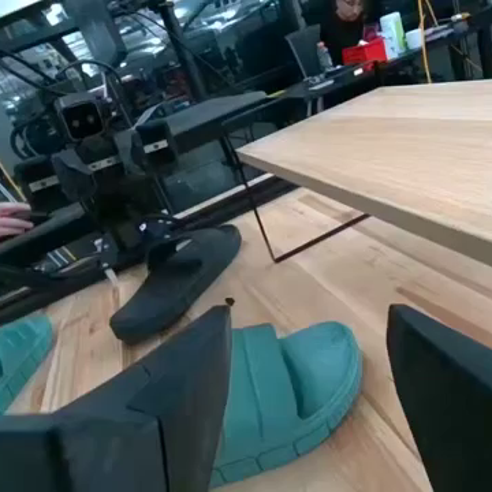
> What depth would a depth sensor at the camera report for the teal slide @ (297, 373)?
Approximately 31.8 cm.
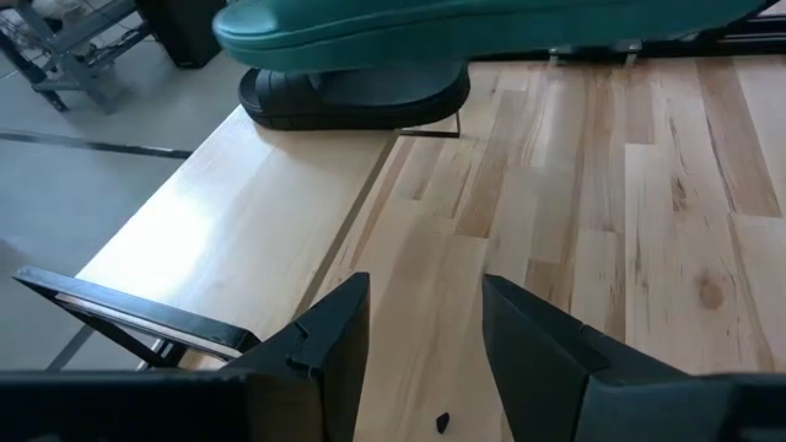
> What depth would a depth sensor at the camera report for the teal slide @ (287, 36)?
Approximately 23.0 cm.
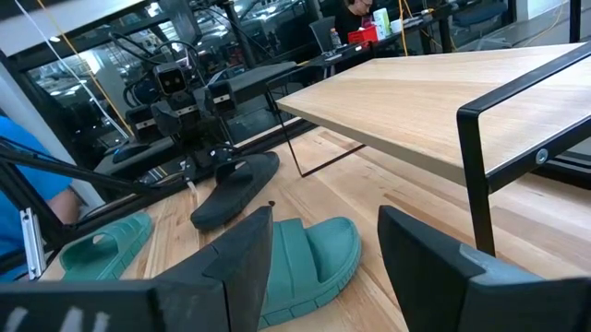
> What depth would a depth sensor at the camera report for the teal slide @ (317, 252)?
Approximately 31.8 cm.
